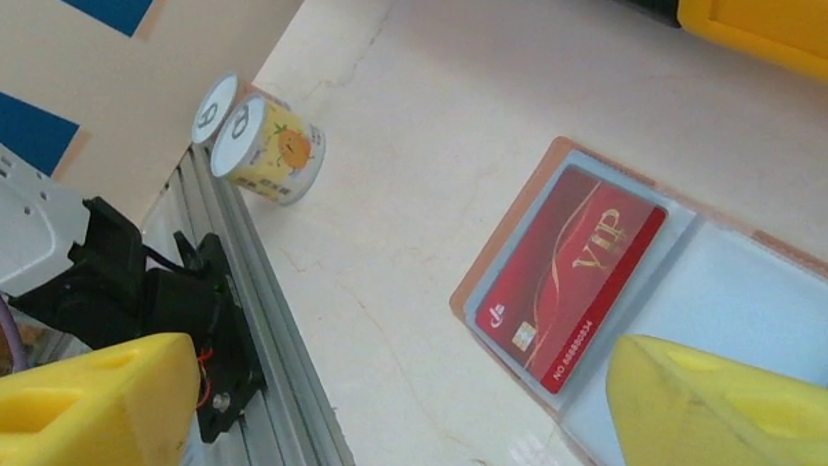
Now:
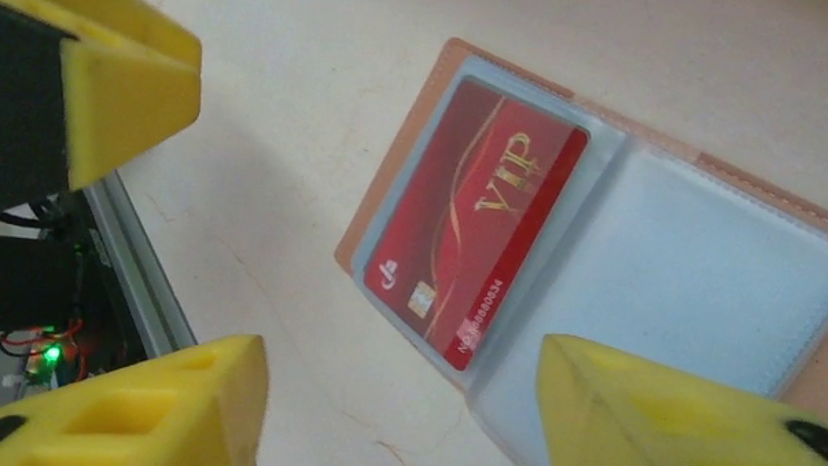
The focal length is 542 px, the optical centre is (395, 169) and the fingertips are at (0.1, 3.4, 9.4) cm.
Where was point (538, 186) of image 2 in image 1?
[625, 249]
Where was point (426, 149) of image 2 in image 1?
[533, 219]
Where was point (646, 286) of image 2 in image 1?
[709, 327]
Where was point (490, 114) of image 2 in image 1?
[588, 194]
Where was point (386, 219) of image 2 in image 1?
[497, 272]
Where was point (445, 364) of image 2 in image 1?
[541, 389]
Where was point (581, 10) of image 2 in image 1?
[664, 121]
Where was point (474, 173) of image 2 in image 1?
[573, 239]
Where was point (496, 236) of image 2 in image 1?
[589, 287]
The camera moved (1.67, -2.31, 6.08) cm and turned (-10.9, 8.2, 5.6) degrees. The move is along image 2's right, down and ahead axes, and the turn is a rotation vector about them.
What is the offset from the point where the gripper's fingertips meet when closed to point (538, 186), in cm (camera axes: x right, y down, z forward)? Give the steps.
Same point in image 1: (625, 249)
Lens distortion: small
Without the rotation = (625, 249) rotated by (10.9, -8.2, -5.6) degrees = (538, 126)
Shift in y = 126 - 186 = -60 px
Pixels from centre = 126 - 169 = -43 px
Depth = (focal length · move down - pixels from centre · move ahead) / shift = (542 · (-2.31) - (-43) · 6.08) / (-60) = (-1252.02 - (-261.44)) / (-60) = -990.58 / (-60) = 16.5 cm
Right of the camera = (x - centre x) · depth / focal length = (538 - 395) · 16.5 / 542 = 4.4 cm
Down from the camera = (y - centre y) · depth / focal length = (186 - 169) · 16.5 / 542 = 0.5 cm
Offset = (right, down, depth) - fingertips = (4.4, 0.5, 16.5) - (0.1, 3.4, 9.4) = (4.3, -2.9, 7.1) cm
Between the fingers? no
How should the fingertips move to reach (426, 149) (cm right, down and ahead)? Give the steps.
Same point in image 1: (533, 219)
Lens distortion: small
Without the rotation = (533, 219) rotated by (10.9, -8.2, -5.6) degrees = (452, 106)
Shift in y = 106 - 149 = -43 px
Pixels from centre = 106 - 169 = -63 px
Depth = (focal length · move down - pixels from centre · move ahead) / shift = (542 · (-2.31) - (-63) · 6.08) / (-43) = (-1252.02 - (-383.04)) / (-43) = -868.98 / (-43) = 20.2 cm
Right of the camera = (x - centre x) · depth / focal length = (426 - 395) · 20.2 / 542 = 1.2 cm
Down from the camera = (y - centre y) · depth / focal length = (149 - 169) · 20.2 / 542 = -0.7 cm
Offset = (right, down, depth) - fingertips = (1.2, -0.7, 20.2) - (0.1, 3.4, 9.4) = (1.1, -4.1, 10.8) cm
Between the fingers? no
